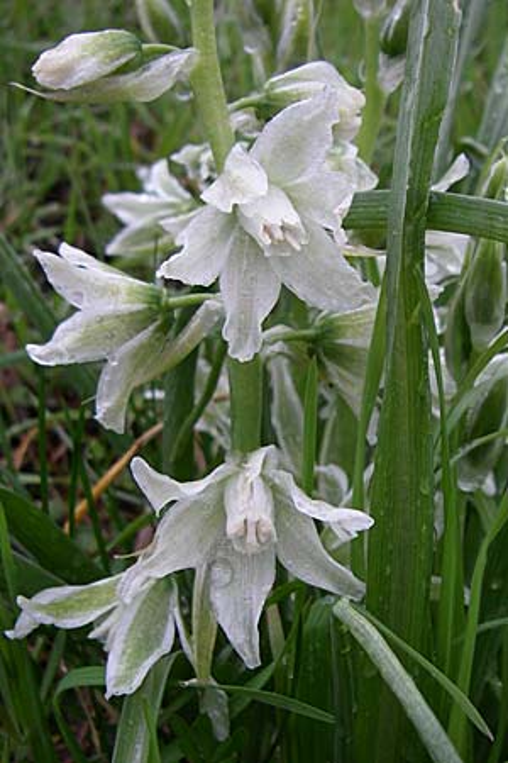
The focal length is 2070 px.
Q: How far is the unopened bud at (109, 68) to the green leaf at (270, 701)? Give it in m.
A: 0.113
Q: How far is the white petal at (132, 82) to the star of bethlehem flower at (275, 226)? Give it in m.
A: 0.041
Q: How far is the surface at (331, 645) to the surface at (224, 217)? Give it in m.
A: 0.080
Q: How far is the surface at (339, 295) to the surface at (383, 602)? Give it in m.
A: 0.053
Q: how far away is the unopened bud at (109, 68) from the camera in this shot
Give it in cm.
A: 35.8
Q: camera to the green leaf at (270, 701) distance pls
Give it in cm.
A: 35.7
